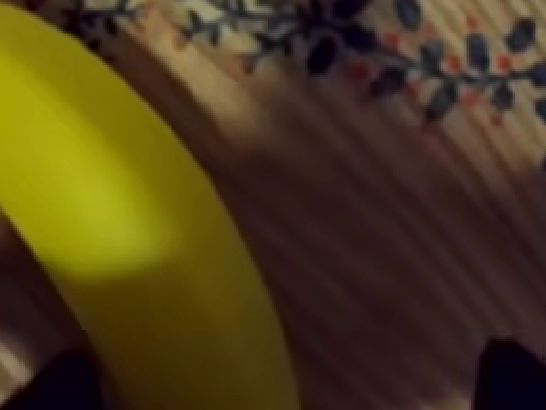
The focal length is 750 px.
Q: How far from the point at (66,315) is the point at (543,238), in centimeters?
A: roughly 10 centimeters
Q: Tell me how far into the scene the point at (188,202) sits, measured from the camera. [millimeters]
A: roughly 114 millimeters
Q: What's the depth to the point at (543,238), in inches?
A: roughly 6 inches
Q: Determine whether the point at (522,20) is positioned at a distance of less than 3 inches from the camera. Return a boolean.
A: false
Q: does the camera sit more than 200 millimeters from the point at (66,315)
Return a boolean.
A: false
